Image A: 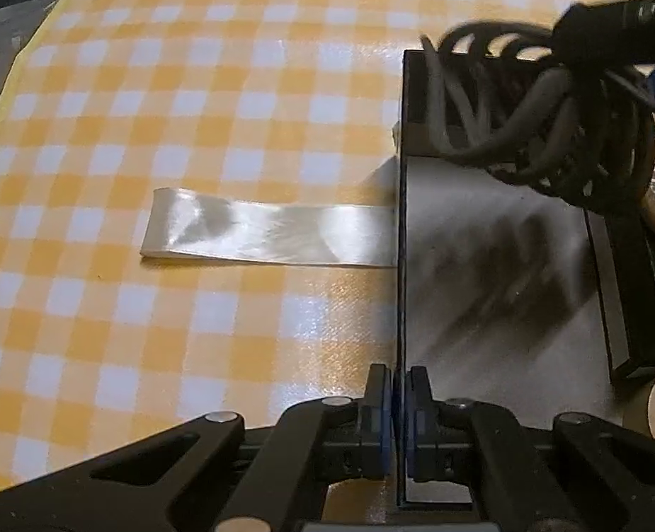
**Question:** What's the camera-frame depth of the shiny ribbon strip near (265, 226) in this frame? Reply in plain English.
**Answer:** The shiny ribbon strip near (265, 226) lies at roughly 244 millimeters from the camera.

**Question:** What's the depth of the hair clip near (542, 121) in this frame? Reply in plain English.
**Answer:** The hair clip near (542, 121) is at a depth of 138 millimeters.

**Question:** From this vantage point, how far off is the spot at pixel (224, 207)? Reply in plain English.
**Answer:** The spot at pixel (224, 207) sits 246 millimeters from the camera.

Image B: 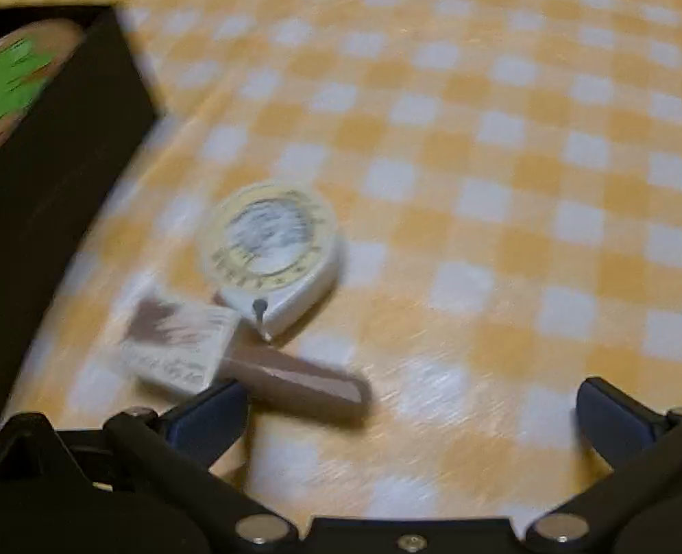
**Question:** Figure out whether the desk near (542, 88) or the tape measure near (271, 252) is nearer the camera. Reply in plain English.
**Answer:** Of the tape measure near (271, 252) and the desk near (542, 88), the one in front from the camera's view is the tape measure.

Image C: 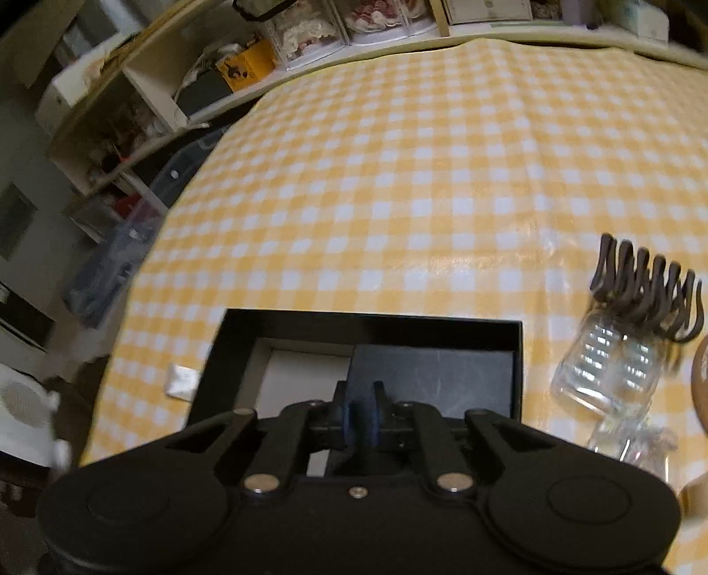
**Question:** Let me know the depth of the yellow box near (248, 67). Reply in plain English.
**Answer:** The camera's distance to the yellow box near (248, 67) comes out to 562 millimeters.

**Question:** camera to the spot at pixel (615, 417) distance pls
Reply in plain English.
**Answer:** The spot at pixel (615, 417) has a depth from the camera of 152 millimeters.

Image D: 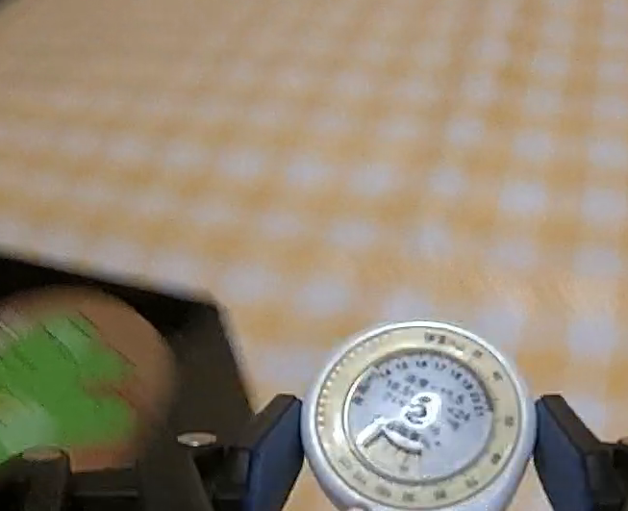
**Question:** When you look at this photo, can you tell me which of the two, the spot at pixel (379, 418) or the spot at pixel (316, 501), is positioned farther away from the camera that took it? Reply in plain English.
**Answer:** Between the spot at pixel (379, 418) and the spot at pixel (316, 501), the more distant from the lens is the spot at pixel (316, 501).

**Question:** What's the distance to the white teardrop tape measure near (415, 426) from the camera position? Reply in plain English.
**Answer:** From the look of it, the white teardrop tape measure near (415, 426) is 126 millimeters from the camera.

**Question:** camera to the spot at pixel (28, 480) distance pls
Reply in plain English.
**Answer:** From where the picture was taken, the spot at pixel (28, 480) is about 85 millimeters away.

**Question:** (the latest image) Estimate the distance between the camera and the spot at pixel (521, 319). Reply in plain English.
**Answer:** In camera coordinates, the spot at pixel (521, 319) has a depth of 290 millimeters.

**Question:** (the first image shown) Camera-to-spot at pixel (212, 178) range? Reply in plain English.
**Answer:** The estimated depth of the spot at pixel (212, 178) from the camera is 259 millimeters.

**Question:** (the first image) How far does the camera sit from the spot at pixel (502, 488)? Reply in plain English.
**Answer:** The depth of the spot at pixel (502, 488) is 68 millimeters.

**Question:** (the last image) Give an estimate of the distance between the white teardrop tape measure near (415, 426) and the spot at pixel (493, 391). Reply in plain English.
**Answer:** Taking depth into account, the white teardrop tape measure near (415, 426) and the spot at pixel (493, 391) are 16 millimeters apart.

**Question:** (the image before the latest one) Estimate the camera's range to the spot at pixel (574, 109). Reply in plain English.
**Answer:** Relative to the camera, the spot at pixel (574, 109) sits at a depth of 287 millimeters.

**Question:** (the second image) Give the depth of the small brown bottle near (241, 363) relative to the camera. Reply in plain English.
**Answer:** Seen from the camera, the small brown bottle near (241, 363) lies at a depth of 157 millimeters.

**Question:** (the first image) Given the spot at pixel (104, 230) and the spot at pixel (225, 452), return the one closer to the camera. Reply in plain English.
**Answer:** Checking the spot at pixel (104, 230) against the spot at pixel (225, 452), the one with less depth is the spot at pixel (225, 452).

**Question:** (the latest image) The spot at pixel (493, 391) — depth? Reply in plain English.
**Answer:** The distance from the camera to the spot at pixel (493, 391) is 127 millimeters.

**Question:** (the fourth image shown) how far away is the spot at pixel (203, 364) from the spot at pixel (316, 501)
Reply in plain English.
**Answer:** Straight-line distance, the spot at pixel (316, 501) to the spot at pixel (203, 364): 69 millimeters.

